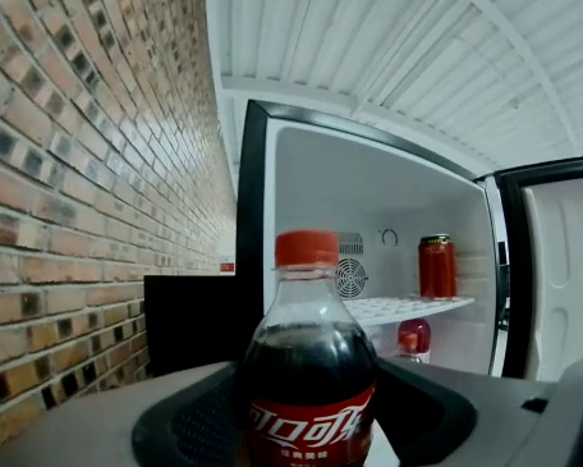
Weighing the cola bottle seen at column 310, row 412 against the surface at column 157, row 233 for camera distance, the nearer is the cola bottle seen at column 310, row 412.
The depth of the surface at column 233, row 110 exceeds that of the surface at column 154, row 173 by 49.5 inches.
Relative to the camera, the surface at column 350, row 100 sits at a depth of 68.3 inches.
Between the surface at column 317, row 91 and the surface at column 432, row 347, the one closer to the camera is the surface at column 432, row 347.
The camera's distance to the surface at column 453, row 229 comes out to 12.2 inches.
